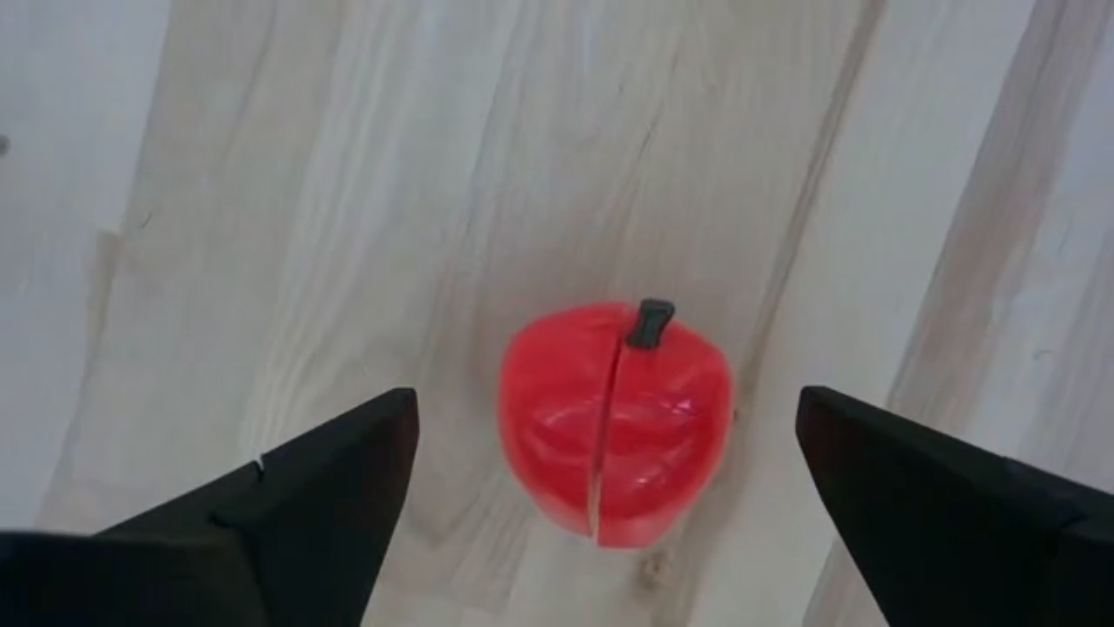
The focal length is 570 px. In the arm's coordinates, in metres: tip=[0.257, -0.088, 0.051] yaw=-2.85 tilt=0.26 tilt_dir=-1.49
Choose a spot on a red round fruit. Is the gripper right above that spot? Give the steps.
Red round fruit: pixel (613, 415)
Where the gripper would land: (608, 406)
Gap right in the picture: about 0.000 m
Gap up in the picture: about -0.002 m
Picture right, in the arm's axes = (cos(yaw), sin(yaw)) = (cos(-2.85), sin(-2.85)) = (-0.958, -0.287)
Picture up, in the arm's axes = (-sin(yaw), cos(yaw)) = (0.287, -0.958)
Move = gap right * picture right + gap up * picture up = 0.000 * (-0.958, -0.287) + (-0.002) * (0.287, -0.958) = (-0.001, 0.002) m
Goal = tip + move = (0.257, -0.088) + (-0.001, 0.002) = (0.256, -0.086) m
Distance to move = sqrt((-0.001)^2 + 0.002^2) = 0.002 m
Lined up (within 0.02 m)? 0.002 < 0.02, so yes
